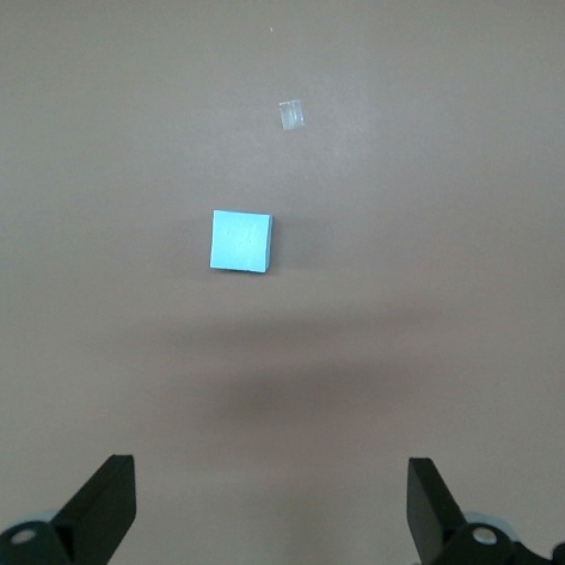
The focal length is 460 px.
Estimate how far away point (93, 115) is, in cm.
51.8
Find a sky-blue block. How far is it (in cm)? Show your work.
Pixel: (241, 238)
Edges: (239, 270), (242, 213)
Size in the image = sqrt((242 - 239)^2 + (270 - 213)^2) = 57 px
Physical size ≈ 6.1 cm
Depth = focal length * physical size / size in the image = 460 * 6.1 / 57 = 49.2 cm
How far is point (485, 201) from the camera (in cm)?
53.9
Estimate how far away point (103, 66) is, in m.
0.508
